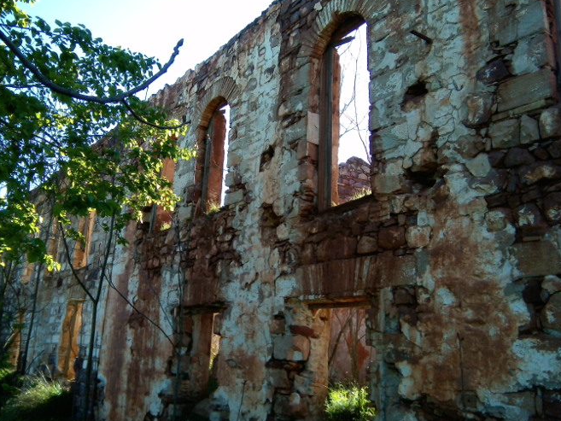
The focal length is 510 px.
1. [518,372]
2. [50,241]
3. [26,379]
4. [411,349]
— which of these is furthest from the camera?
[50,241]

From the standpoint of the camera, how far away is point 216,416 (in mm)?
5731

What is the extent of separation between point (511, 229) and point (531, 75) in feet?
3.70

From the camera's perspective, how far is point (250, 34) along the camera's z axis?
7.01 m

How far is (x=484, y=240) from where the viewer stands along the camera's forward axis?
3.71 m

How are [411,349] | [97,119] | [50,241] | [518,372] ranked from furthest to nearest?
[50,241] > [97,119] > [411,349] > [518,372]

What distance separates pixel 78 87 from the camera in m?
4.98

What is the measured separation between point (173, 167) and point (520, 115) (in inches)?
239

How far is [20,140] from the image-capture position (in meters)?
4.74

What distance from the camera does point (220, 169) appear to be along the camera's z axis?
761 cm

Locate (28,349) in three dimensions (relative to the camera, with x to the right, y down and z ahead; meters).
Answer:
(-5.95, 3.29, 11.96)

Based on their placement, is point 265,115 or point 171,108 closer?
point 265,115

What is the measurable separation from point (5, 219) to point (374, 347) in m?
3.55

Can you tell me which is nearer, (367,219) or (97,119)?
(367,219)

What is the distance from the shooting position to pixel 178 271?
694cm

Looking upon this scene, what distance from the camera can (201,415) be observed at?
6.34m

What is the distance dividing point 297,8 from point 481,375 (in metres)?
4.65

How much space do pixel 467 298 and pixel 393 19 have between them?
9.04ft

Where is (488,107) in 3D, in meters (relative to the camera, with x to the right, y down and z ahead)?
(1.59, -0.79, 3.91)

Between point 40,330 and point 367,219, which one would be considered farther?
point 40,330

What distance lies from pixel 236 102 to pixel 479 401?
15.9 feet

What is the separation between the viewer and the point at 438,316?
12.7 feet

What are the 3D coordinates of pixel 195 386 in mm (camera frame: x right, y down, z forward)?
(-1097, 2259, 6515)
